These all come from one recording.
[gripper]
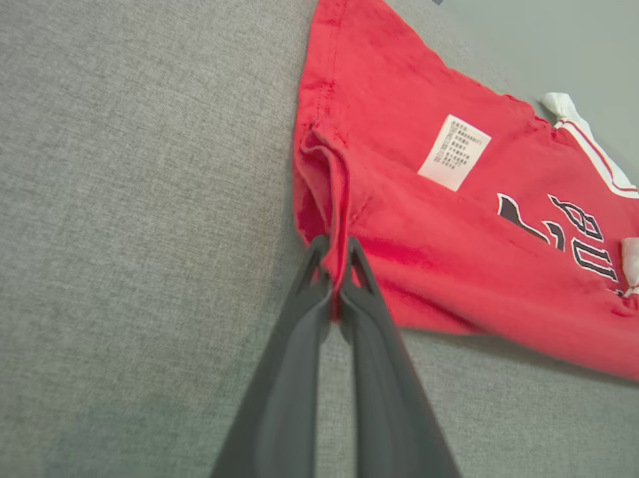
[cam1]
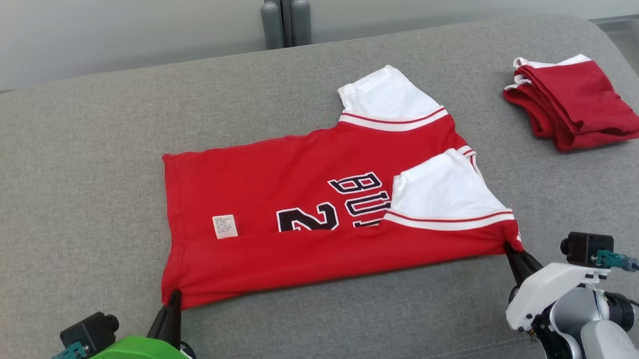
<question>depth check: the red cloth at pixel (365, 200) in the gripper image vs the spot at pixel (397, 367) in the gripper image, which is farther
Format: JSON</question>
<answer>{"estimate": "red cloth at pixel (365, 200) in the gripper image"}</answer>
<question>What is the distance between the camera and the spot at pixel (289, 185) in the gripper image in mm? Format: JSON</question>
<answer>{"estimate_mm": 152}</answer>
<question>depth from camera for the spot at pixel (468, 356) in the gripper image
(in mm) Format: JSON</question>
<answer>{"estimate_mm": 174}</answer>
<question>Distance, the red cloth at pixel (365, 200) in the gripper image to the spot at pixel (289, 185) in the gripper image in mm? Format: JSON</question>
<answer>{"estimate_mm": 36}</answer>
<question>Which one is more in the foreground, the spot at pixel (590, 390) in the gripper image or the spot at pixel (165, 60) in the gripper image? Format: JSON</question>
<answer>{"estimate": "spot at pixel (165, 60) in the gripper image"}</answer>
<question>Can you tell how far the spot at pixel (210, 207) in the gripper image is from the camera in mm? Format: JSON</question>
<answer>{"estimate_mm": 133}</answer>
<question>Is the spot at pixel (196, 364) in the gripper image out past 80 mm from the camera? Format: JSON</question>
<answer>{"estimate": true}</answer>
